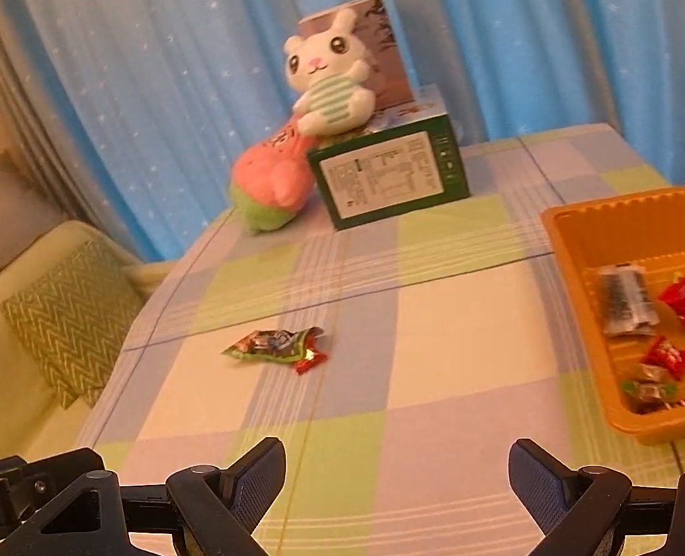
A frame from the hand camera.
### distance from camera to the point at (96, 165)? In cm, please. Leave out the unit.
140.0

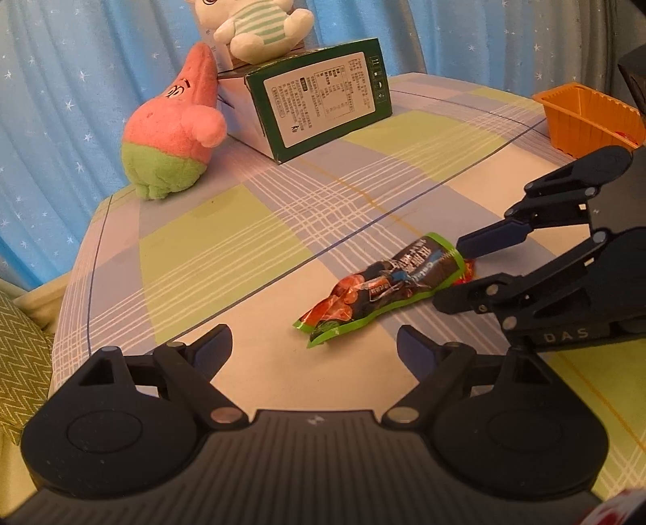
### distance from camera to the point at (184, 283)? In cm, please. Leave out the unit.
24.7

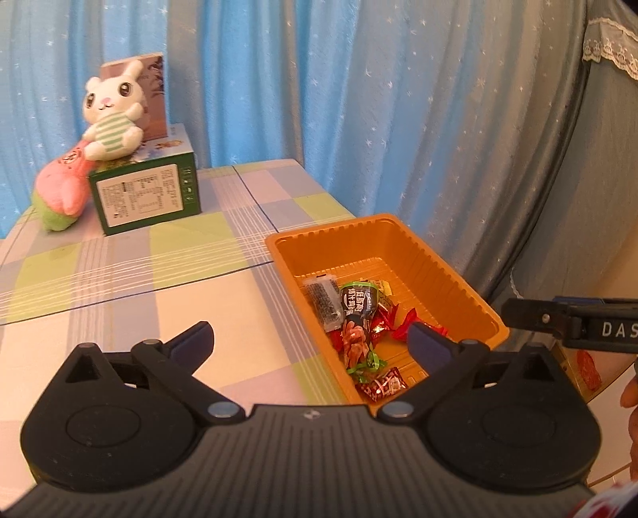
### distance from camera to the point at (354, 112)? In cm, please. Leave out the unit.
78.5

